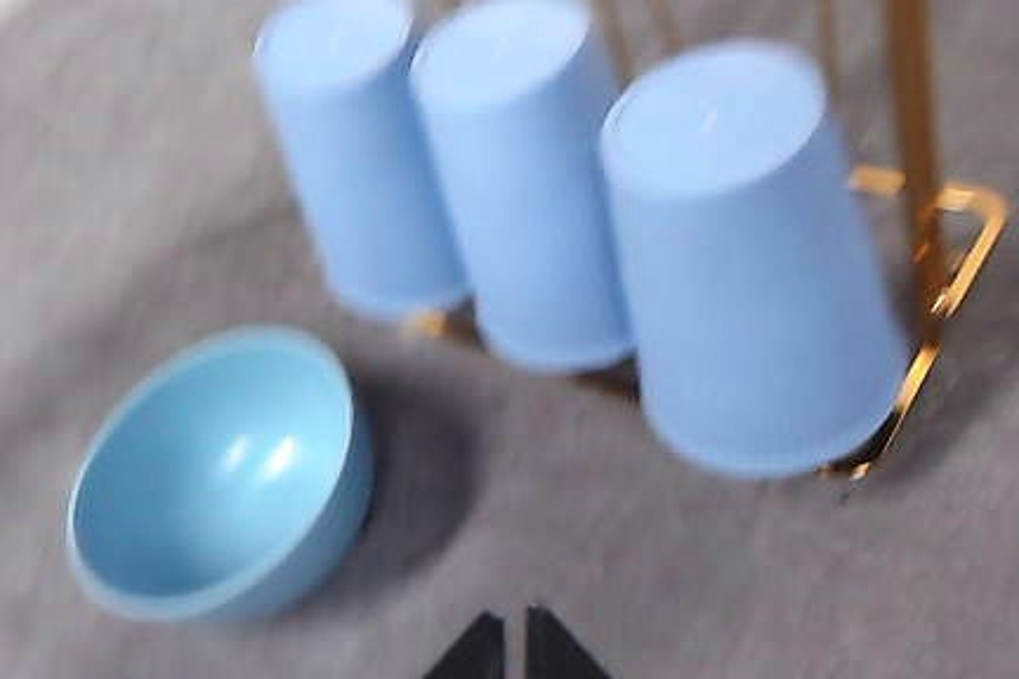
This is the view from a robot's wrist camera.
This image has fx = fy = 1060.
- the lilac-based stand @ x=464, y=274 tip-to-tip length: No lilac-based stand in view
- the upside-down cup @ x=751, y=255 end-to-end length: 127 millimeters
